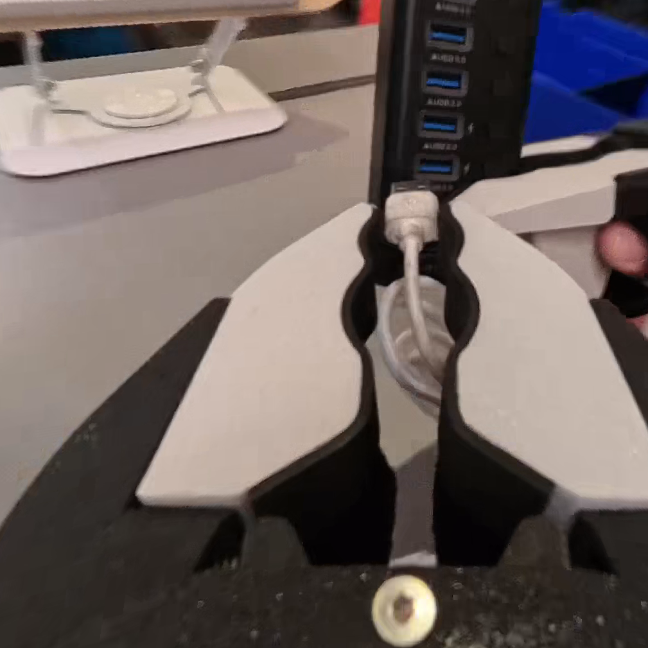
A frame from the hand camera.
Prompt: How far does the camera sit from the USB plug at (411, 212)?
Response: About 13.3cm.

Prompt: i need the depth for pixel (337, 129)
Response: About 48.6cm.

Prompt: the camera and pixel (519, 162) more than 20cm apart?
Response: No.

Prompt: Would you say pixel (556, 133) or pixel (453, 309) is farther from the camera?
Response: Pixel (556, 133).

